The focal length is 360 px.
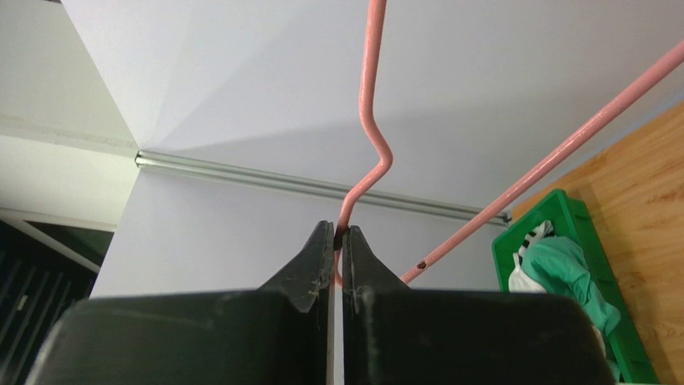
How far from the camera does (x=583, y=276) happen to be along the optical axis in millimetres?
570

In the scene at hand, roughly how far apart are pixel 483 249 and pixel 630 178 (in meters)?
0.404

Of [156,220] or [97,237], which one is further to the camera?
[97,237]

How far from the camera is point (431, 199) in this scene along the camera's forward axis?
3.084 ft

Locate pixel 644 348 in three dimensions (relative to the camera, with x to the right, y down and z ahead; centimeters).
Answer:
(45.9, 23.8, 54.0)

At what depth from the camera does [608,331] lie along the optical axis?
1.738ft

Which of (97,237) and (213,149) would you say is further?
(97,237)

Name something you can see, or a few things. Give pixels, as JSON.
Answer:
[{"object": "pink hanger", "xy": [368, 103]}]

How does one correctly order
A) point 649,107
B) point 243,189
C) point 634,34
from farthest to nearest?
point 243,189, point 649,107, point 634,34

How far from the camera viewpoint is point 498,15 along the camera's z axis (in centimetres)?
46.7

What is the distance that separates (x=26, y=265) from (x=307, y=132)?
232.2 cm

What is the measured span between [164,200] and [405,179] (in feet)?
1.867

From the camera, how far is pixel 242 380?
30 mm

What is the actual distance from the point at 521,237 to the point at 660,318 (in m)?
0.315

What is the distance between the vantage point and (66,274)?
2.437 m

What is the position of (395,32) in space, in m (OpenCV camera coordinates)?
(0.076, -0.225, 0.507)

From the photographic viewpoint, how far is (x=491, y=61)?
53.2 cm

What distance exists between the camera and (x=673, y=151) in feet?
1.801
